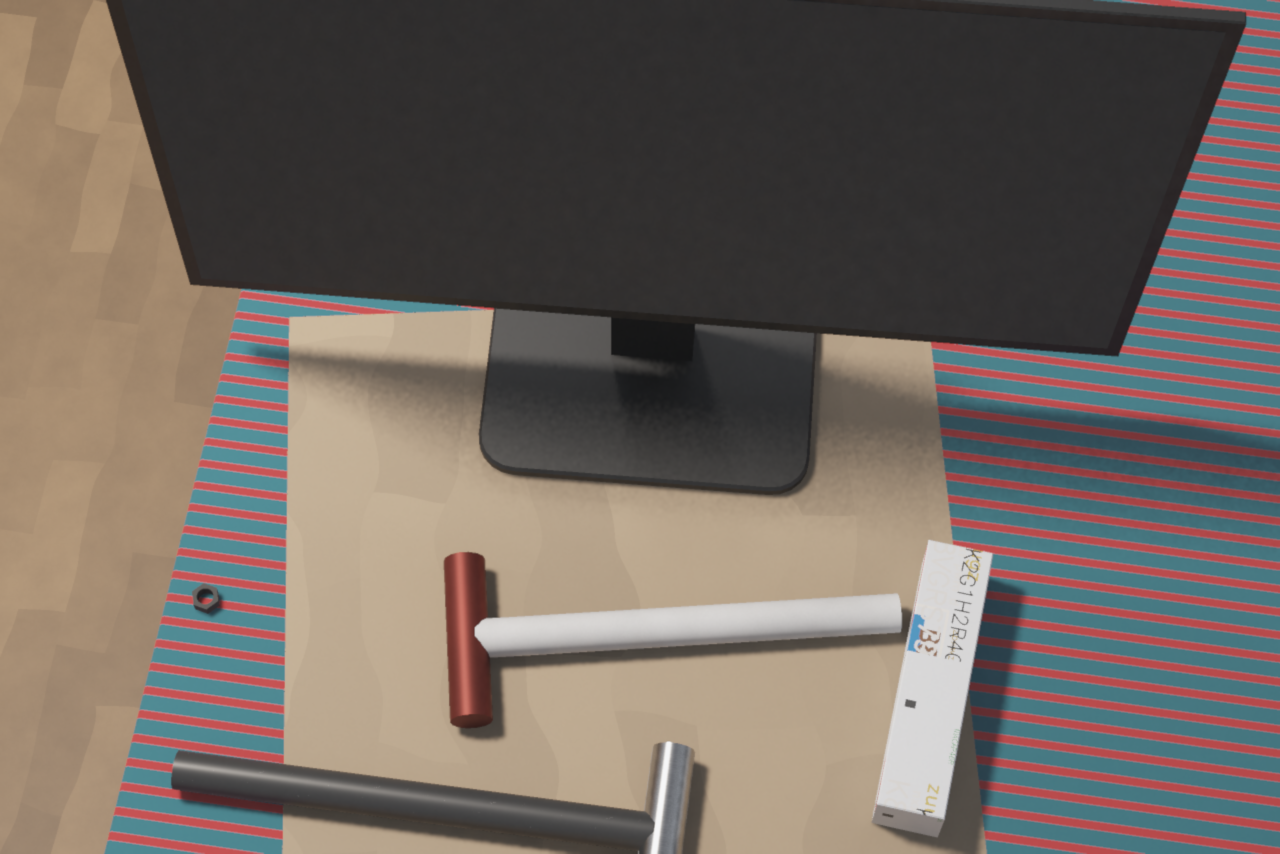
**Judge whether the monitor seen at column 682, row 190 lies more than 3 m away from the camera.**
No.

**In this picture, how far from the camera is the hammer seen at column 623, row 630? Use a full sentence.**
The hammer seen at column 623, row 630 is at a depth of 1.6 m.

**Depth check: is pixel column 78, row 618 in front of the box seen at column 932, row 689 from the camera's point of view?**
No.

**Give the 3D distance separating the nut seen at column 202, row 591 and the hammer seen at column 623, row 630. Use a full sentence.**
A string stretched from the nut seen at column 202, row 591 to the hammer seen at column 623, row 630 would measure 0.3 m.

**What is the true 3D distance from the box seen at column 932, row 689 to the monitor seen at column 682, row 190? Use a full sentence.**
The estimated distance from the monitor seen at column 682, row 190 to the box seen at column 932, row 689 is 0.4 m.

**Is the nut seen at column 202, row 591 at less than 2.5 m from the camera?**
Yes.

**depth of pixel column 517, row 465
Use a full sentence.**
The distance between the lens and pixel column 517, row 465 is 1.7 m.

